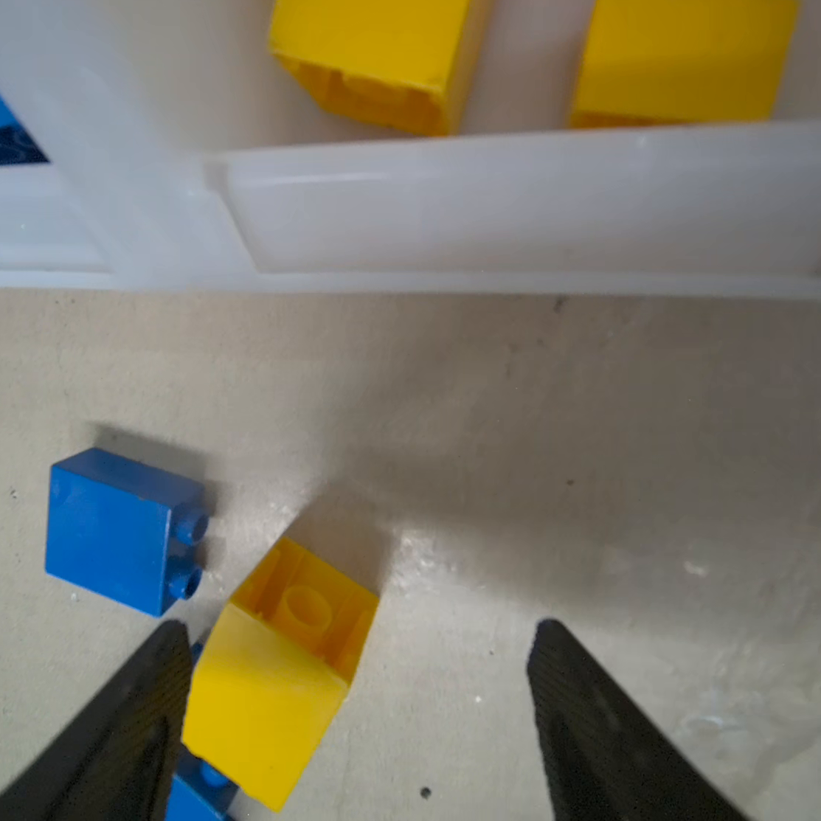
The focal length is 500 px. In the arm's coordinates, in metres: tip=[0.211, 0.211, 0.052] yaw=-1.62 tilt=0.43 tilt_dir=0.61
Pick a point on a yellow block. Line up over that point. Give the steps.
Yellow block: pixel (277, 665)
Where the gripper would land: (397, 552)
Error right in the picture ≈ -0.021 m
Error up in the picture ≈ -0.013 m
Picture right, in the arm's axes = (cos(yaw), sin(yaw)) = (cos(-1.62), sin(-1.62)) = (-0.049, -0.999)
Picture up, in the arm's axes = (-sin(yaw), cos(yaw)) = (0.999, -0.049)
Move = error right · picture right + error up · picture up = -0.021 · (-0.049, -0.999) + (-0.013) · (0.999, -0.049) = (-0.012, 0.022) m
Target = tip + move = (0.211, 0.211) + (-0.012, 0.022) = (0.199, 0.233) m
Length of the move = √((-0.012)² + 0.022²) = 0.025 m
Lined up to begin with (within 0.02 m)? 0.025 ≥ 0.02, so no
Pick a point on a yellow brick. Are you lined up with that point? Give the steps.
Yellow brick: pixel (686, 54)
Where the gripper would land: (397, 552)
Error right in the picture ≈ 0.053 m
Error up in the picture ≈ 0.102 m
Picture right, in the arm's axes = (cos(yaw), sin(yaw)) = (cos(-1.62), sin(-1.62)) = (-0.049, -0.999)
Picture up, in the arm's axes = (-sin(yaw), cos(yaw)) = (0.999, -0.049)
Move = error right · picture right + error up · picture up = 0.053 · (-0.049, -0.999) + 0.102 · (0.999, -0.049) = (0.099, -0.058) m
Target = tip + move = (0.211, 0.211) + (0.099, -0.058) = (0.310, 0.153) m
Length of the move = √(0.099² + (-0.058)²) = 0.115 m
Lined up (within 0.02 m)? 0.115 ≥ 0.02, so no
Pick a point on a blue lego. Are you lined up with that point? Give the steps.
Blue lego: pixel (125, 512)
Where the gripper would land: (397, 552)
Error right in the picture ≈ -0.072 m
Error up in the picture ≈ 0.009 m
Picture right, in the arm's axes = (cos(yaw), sin(yaw)) = (cos(-1.62), sin(-1.62)) = (-0.049, -0.999)
Picture up, in the arm's axes = (-sin(yaw), cos(yaw)) = (0.999, -0.049)
Move = error right · picture right + error up · picture up = -0.072 · (-0.049, -0.999) + 0.009 · (0.999, -0.049) = (0.013, 0.071) m
Target = tip + move = (0.211, 0.211) + (0.013, 0.071) = (0.224, 0.282) m
Length of the move = √(0.013² + 0.071²) = 0.072 m
Lined up (within 0.02 m)? 0.072 ≥ 0.02, so no
